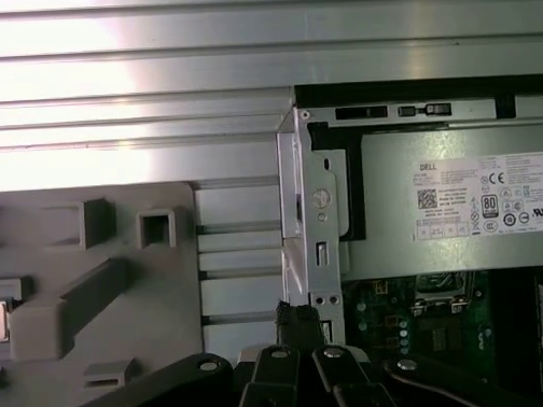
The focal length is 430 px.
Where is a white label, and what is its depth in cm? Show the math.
Position in the image: (489, 194)
Edge pixels: (479, 158), (485, 234)
Apparent span = sqrt((485 - 479)^2 + (234 - 158)^2) = 76 px
Physical span: about 4.1 cm
Depth = focal length * physical span / apparent span = 430 * 4.1 / 76 = 23.2 cm
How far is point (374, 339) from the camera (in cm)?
36.2
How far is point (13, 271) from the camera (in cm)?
36.0
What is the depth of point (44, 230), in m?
0.363
